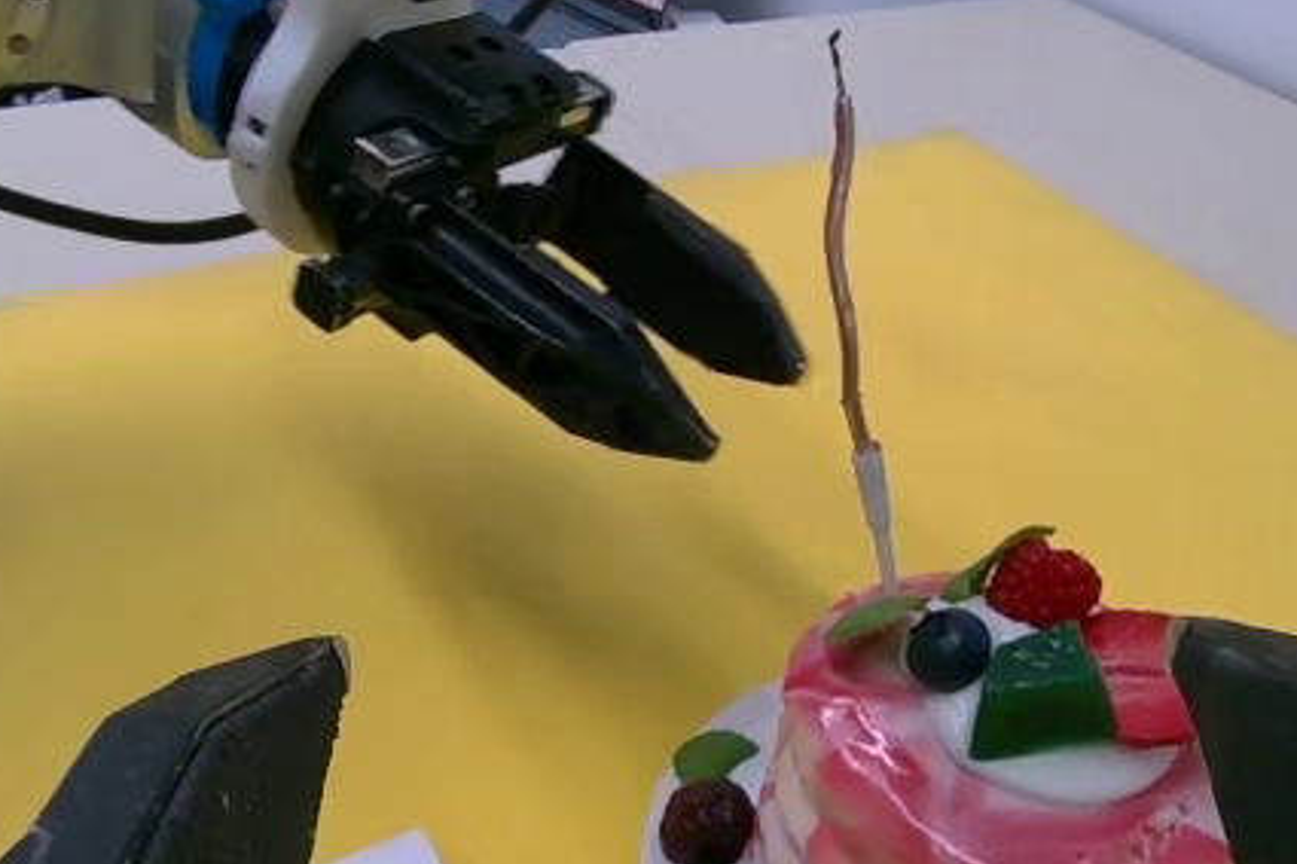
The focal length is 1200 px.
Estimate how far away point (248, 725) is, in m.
0.08
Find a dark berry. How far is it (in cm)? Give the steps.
Location: (950, 645)
Edge pixels: (917, 680), (978, 619)
Span in pixels = √((978 − 917)² + (680 − 619)²) = 86 px
Real span ≈ 1.5 cm
Distance from the camera = focal length × real span / span in pixels = 1200 × 1.5 / 86 = 20.9 cm
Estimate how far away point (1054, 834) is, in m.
0.19
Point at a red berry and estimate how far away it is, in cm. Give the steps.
Location: (1045, 584)
Edge pixels: (997, 568), (1097, 605)
Span in pixels = √((1097 − 997)² + (605 − 568)²) = 107 px
Real span ≈ 1.8 cm
Distance from the camera = focal length × real span / span in pixels = 1200 × 1.8 / 107 = 20.2 cm
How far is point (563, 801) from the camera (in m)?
0.27
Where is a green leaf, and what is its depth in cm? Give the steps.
Location: (706, 758)
Edge pixels: (679, 771), (748, 737)
Span in pixels = √((748 − 679)² + (771 − 737)²) = 77 px
Real span ≈ 1.8 cm
Distance from the camera = focal length × real span / span in pixels = 1200 × 1.8 / 77 = 28.1 cm
